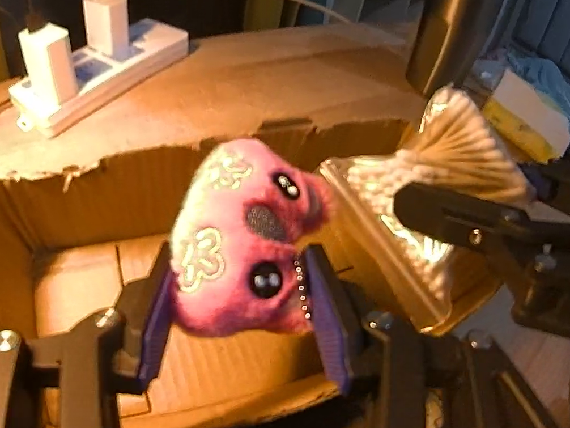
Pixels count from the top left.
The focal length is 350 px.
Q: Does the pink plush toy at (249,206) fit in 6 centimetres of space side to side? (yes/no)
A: yes
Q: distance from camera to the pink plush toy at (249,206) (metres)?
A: 0.11
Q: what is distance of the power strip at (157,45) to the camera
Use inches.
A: 13
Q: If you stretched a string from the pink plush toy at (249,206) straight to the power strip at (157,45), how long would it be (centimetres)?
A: 28
